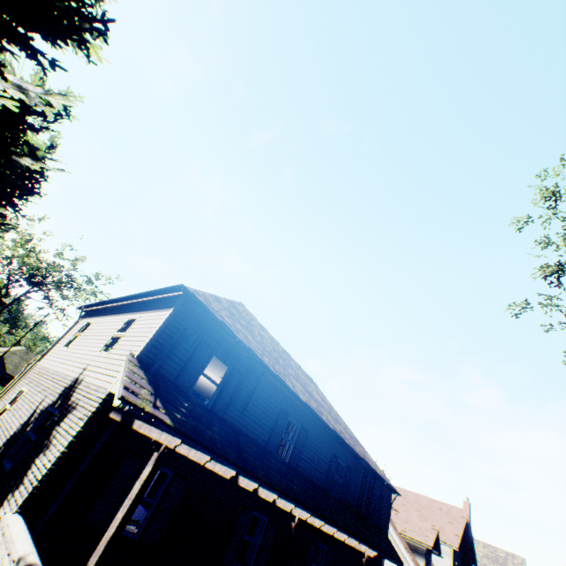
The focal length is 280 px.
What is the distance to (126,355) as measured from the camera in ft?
27.7

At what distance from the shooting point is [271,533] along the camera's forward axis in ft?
35.6

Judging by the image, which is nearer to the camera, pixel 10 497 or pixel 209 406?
pixel 10 497

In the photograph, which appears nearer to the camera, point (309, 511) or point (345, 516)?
point (309, 511)

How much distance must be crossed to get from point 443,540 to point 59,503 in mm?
37640

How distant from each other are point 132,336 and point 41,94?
6.82 metres

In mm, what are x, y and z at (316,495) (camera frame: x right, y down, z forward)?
(1436, 9207, 12250)

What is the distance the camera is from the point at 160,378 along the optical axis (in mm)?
8258

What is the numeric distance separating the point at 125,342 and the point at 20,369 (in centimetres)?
5723

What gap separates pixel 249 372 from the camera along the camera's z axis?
11.0m

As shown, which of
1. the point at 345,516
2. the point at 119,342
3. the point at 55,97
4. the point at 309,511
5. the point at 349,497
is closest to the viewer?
the point at 55,97

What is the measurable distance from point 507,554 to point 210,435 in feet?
192

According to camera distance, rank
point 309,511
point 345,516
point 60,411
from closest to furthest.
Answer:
point 60,411, point 309,511, point 345,516

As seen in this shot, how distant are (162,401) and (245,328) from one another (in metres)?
5.63

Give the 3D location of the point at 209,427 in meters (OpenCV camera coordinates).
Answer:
(-2.26, 4.42, 8.66)

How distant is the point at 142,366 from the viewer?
25.9 ft

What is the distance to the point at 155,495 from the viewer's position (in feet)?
27.1

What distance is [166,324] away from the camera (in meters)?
8.70

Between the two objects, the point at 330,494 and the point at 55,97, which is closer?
the point at 55,97

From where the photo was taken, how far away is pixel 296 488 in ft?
36.2

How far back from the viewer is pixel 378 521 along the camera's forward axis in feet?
57.1

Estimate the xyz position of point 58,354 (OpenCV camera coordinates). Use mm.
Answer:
(-10039, 3188, 12672)

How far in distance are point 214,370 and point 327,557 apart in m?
10.2
